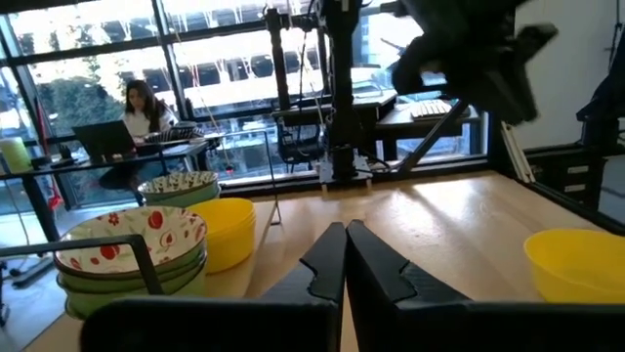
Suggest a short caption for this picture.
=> Robot gripper over a tabletop in a bright workspace
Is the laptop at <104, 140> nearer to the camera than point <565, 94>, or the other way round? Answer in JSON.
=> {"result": "laptop at <104, 140>"}
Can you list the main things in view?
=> There are stacked patterned bowls, yellow bowls, a wooden table, black gripper fingers, a robot arm, and a person at a desk with a laptop.
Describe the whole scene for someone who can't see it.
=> A black gripper reaches over a light wooden table that has bowls on both sides, with dark robotic equipment beyond it. Behind the table, a person with long dark hair sits working at a desk. Large windows let in daylight and show a building and some greenery outside.
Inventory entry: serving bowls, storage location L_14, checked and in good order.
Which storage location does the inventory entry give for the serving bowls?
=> The entry gives the storage location as L_14.
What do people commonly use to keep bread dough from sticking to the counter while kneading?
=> A dusting of flour
